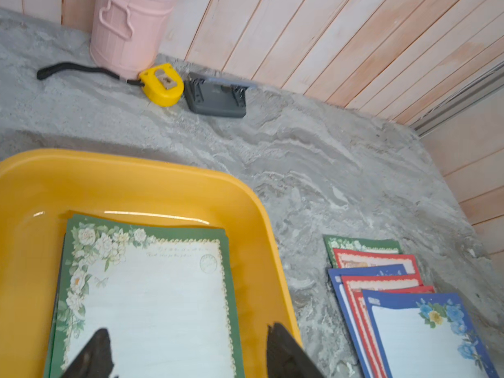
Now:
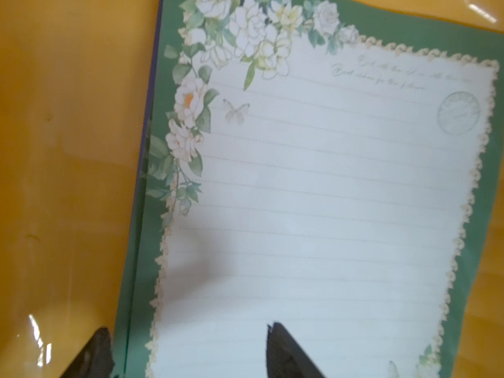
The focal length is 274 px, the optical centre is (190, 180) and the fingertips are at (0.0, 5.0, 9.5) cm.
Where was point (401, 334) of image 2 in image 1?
out of view
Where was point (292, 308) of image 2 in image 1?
out of view
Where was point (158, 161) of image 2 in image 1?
[62, 312]
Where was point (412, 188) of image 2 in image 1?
[196, 302]
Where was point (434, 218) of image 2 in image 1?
[212, 315]
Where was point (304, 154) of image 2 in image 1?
[138, 296]
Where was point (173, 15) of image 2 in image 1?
[69, 247]
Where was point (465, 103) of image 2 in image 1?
[210, 258]
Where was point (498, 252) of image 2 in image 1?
[245, 327]
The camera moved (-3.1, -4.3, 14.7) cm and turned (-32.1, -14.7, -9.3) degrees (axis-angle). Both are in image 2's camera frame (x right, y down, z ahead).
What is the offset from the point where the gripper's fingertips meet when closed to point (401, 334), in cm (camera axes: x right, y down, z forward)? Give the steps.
In image 1: out of view, so can't triangulate
Estimated depth ≈ 13.4 cm
Right of the camera ≈ 10.4 cm
Down from the camera ≈ 7.0 cm
Offset = (right, down, depth) - fingertips = (10.4, 7.0, 13.4) - (0.0, 5.0, 9.5) = (10.4, 2.0, 3.9) cm
Between the fingers? no
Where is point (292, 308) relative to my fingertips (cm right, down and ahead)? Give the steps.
In image 1: out of view, so can't triangulate
Estimated depth ≈ 12.2 cm
Right of the camera ≈ 4.6 cm
Down from the camera ≈ 5.3 cm
Offset = (right, down, depth) - fingertips = (4.6, 5.3, 12.2) - (0.0, 5.0, 9.5) = (4.6, 0.3, 2.7) cm
Between the fingers? no
